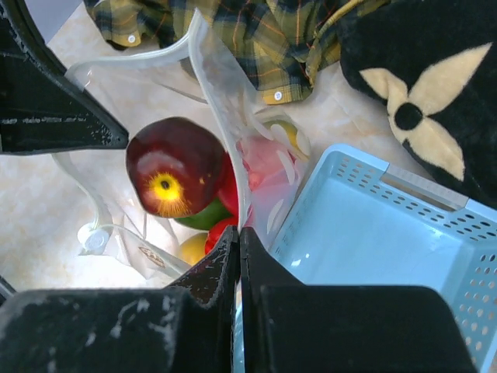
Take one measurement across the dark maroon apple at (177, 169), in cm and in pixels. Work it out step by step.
Real size: about 7.2 cm
Edge pixels: (161, 120), (193, 214)
Apparent size = sqrt((193 - 161)^2 + (214 - 120)^2) = 99 px
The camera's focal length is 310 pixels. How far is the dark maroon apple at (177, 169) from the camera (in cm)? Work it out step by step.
Distance from the camera = focal length * real size / apparent size = 310 * 7.2 / 99 = 22.5 cm
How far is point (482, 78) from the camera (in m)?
0.262
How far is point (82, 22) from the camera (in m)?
0.550
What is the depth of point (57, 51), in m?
0.542
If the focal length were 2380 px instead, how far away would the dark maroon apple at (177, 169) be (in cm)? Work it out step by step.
Distance from the camera = focal length * real size / apparent size = 2380 * 7.2 / 99 = 173.1 cm
